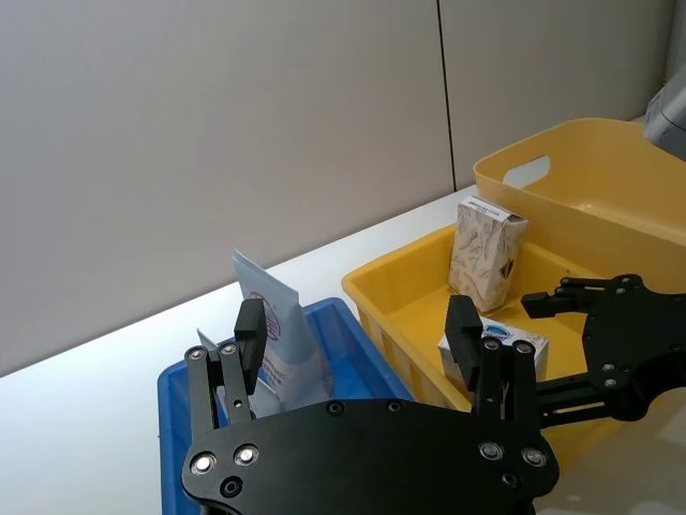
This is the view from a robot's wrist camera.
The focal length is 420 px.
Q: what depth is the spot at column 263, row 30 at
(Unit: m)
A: 0.448 m
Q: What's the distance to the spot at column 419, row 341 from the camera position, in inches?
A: 16.4 in
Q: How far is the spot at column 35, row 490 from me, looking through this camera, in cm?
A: 36.1 cm
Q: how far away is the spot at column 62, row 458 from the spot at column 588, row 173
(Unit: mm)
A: 622 mm
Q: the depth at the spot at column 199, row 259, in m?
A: 0.535 m
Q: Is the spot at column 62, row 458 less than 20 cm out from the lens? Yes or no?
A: no
